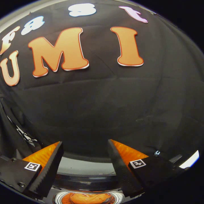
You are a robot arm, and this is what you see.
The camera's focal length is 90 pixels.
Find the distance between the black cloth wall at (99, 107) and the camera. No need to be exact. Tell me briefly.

The black cloth wall at (99, 107) sits 59 centimetres from the camera.

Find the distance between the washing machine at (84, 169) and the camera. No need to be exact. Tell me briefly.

The washing machine at (84, 169) sits 86 centimetres from the camera.

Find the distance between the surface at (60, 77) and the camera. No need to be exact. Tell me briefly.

The surface at (60, 77) sits 49 centimetres from the camera.

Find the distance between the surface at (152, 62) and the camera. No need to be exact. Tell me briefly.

The surface at (152, 62) sits 49 centimetres from the camera.

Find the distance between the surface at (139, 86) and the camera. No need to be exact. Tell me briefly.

The surface at (139, 86) sits 55 centimetres from the camera.

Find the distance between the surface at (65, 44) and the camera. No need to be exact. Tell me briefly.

The surface at (65, 44) sits 41 centimetres from the camera.

